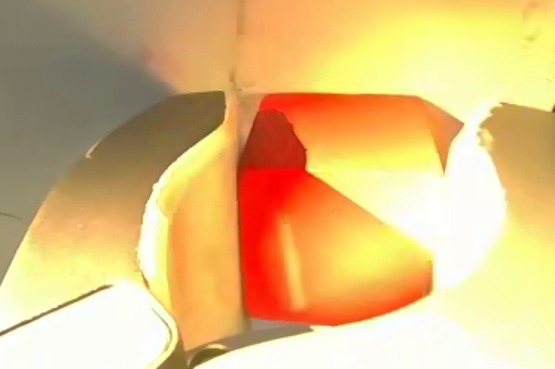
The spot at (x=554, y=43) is 0.000 m above the tabletop.
